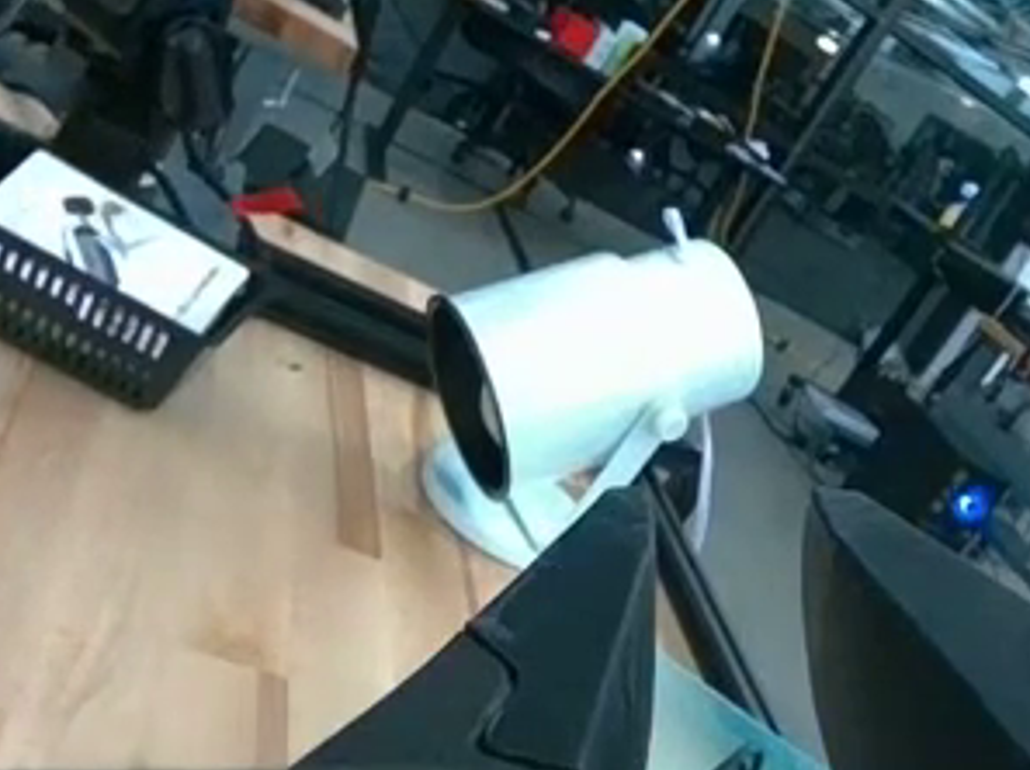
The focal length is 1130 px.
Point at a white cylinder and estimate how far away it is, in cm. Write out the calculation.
Location: (598, 341)
Edge pixels: (446, 403), (752, 315)
Apparent size = sqrt((752 - 446)^2 + (403 - 315)^2) = 318 px
Actual size ≈ 16.8 cm
Depth = focal length * actual size / apparent size = 1130 * 16.8 / 318 = 59.7 cm
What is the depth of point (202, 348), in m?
0.497
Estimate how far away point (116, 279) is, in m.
0.501
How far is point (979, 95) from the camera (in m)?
4.460
